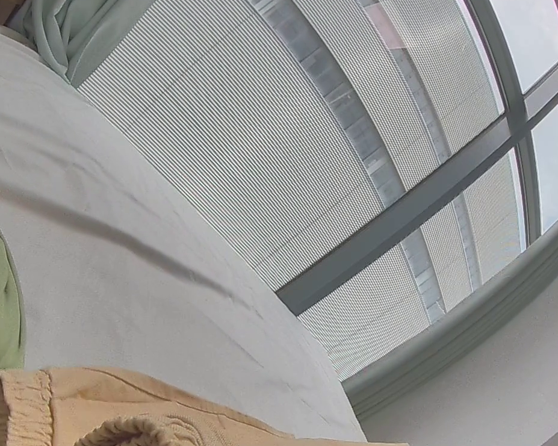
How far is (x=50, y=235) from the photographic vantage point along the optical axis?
0.273m

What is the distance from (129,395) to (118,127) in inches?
41.24

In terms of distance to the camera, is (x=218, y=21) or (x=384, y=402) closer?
(x=218, y=21)

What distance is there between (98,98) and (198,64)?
1.191ft

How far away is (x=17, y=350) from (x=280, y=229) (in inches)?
51.03

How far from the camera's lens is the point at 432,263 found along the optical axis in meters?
1.700

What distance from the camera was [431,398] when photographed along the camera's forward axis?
70.64 inches

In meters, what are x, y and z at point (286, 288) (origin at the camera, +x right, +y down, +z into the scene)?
(0.045, 0.320, 1.561)

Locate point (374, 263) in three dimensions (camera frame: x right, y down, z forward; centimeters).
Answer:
(47.1, 18.6, 157.3)

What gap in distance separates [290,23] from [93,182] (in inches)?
38.43

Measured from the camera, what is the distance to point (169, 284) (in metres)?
0.454

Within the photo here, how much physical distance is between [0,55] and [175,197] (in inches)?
24.56

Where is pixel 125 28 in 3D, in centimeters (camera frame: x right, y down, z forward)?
(-42.8, -64.5, 86.3)

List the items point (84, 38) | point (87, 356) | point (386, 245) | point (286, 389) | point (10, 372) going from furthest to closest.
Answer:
point (386, 245) > point (84, 38) > point (286, 389) > point (87, 356) > point (10, 372)

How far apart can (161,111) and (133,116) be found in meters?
0.099

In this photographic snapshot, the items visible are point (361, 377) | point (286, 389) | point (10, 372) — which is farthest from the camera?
point (361, 377)

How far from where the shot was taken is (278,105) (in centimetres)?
119.6

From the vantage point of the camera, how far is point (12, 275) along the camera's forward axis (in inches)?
6.63

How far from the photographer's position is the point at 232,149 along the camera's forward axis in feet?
3.940

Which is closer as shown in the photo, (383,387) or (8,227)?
(8,227)

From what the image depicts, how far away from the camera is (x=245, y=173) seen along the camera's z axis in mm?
1258

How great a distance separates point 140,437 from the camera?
0.062 meters

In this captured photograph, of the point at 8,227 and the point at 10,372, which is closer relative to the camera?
the point at 10,372
